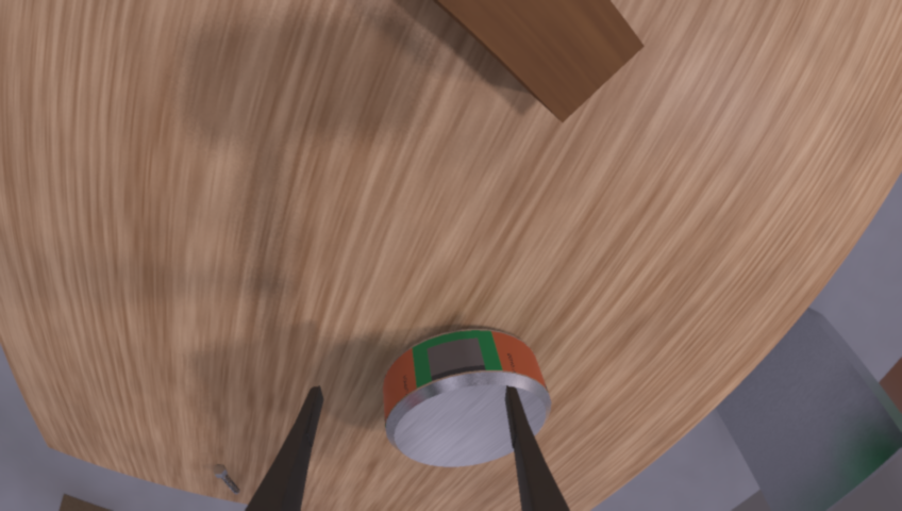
Q1. Compute the left/right, up/down and forward/back components of the move to the bolt, in the hand frame. Measure in m.
A1. 0.147 m to the left, 0.152 m down, 0.052 m forward

Q2. Compute the left/right, up/down and forward/back components of the move to the block, in the hand frame. Measure in m.
A2. 0.041 m to the right, 0.109 m up, 0.020 m forward

Q3. Compute the left/right, up/down and forward/back components of the move to the can, in the hand frame. Measure in m.
A3. 0.018 m to the right, 0.035 m down, 0.031 m forward

Q4. Compute the left/right, up/down and forward/back components of the move to the surface at 750,256, in the hand frame. Measure in m.
A4. 0.190 m to the right, 0.005 m up, 0.082 m forward

Q5. Compute the left/right, up/down and forward/back components of the move to the surface at 562,45, in the hand frame. Measure in m.
A5. 0.045 m to the right, 0.109 m up, 0.020 m forward

Q6. Compute the left/right, up/down and forward/back components of the move to the surface at 695,125, in the hand frame. Measure in m.
A6. 0.120 m to the right, 0.080 m up, 0.065 m forward

